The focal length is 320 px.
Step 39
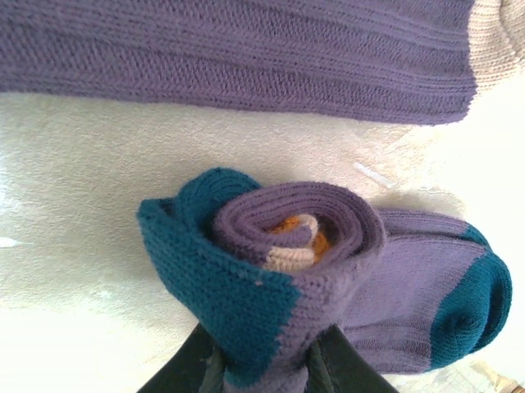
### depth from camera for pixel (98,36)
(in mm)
60 mm

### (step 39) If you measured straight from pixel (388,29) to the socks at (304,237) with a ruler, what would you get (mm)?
59 mm

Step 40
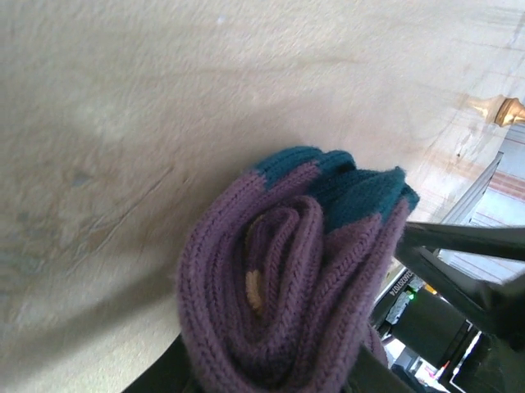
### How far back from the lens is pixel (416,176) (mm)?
215 mm

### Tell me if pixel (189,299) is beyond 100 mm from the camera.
no

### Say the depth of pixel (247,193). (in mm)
79 mm

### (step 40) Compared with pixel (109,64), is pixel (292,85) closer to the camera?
no

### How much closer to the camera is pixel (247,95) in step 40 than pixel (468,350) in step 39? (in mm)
69 mm

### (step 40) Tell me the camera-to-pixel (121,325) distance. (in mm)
85 mm

